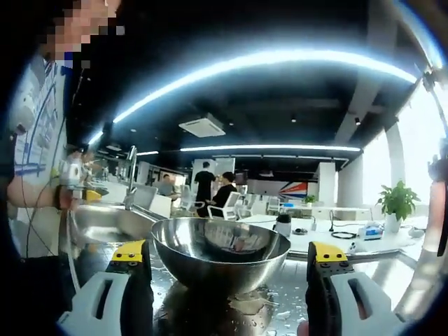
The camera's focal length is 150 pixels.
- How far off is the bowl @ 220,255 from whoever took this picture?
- 0.23 m
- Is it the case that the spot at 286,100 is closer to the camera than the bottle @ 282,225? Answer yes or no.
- No
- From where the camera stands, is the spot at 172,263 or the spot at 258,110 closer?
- The spot at 172,263
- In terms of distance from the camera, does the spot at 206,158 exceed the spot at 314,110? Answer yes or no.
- Yes
